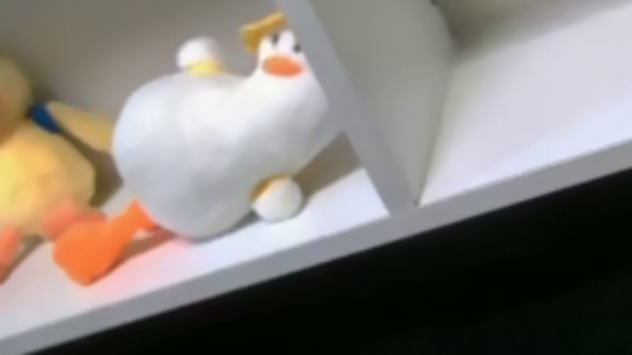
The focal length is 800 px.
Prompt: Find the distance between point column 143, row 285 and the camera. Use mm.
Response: It's about 386 mm away.

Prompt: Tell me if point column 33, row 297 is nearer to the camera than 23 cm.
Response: No.

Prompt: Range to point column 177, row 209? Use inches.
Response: Around 15.0 in.

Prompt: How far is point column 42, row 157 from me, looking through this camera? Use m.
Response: Estimated at 0.492 m.

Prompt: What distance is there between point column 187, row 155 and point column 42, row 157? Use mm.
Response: approx 158 mm

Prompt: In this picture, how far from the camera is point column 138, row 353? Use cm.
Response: Point column 138, row 353 sits about 53.9 cm away.

